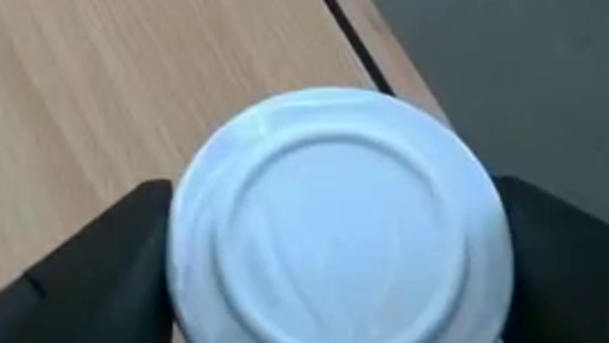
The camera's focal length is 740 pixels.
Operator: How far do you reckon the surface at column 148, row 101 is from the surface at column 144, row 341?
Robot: Measured point to point, the surface at column 148, row 101 and the surface at column 144, row 341 are 14.4cm apart.
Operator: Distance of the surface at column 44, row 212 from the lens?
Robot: The estimated depth of the surface at column 44, row 212 from the camera is 20.5cm.
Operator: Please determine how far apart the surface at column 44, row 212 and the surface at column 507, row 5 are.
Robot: Measured point to point, the surface at column 44, row 212 and the surface at column 507, row 5 are 119.7cm apart.
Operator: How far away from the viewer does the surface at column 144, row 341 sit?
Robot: The surface at column 144, row 341 sits 8.4cm from the camera.
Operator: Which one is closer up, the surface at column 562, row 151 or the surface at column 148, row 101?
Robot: The surface at column 562, row 151 and the surface at column 148, row 101 differ in depth, and the closer of them is the surface at column 148, row 101.
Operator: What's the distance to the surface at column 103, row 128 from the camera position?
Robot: The surface at column 103, row 128 has a depth from the camera of 21.5cm.
